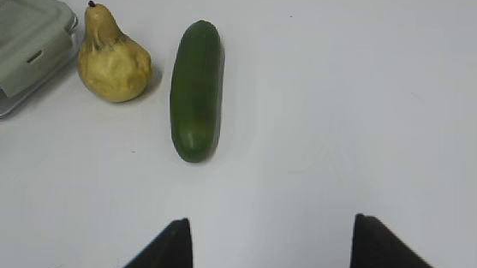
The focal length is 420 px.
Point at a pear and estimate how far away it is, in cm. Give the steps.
Position in the image: (111, 60)
Edge pixels: (81, 79), (128, 36)
Size in the image = √((128 − 81)² + (79 − 36)²) = 64 px
True size ≈ 5.9 cm
Depth = focal length × true size ÷ size in the image = 420 × 5.9 ÷ 64 = 38.7 cm
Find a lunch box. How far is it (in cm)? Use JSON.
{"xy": [30, 42], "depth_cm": 39.8}
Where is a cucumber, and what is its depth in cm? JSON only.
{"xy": [196, 90], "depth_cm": 38.9}
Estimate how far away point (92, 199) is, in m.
0.367
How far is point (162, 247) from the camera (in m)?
0.098
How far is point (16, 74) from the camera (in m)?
0.389
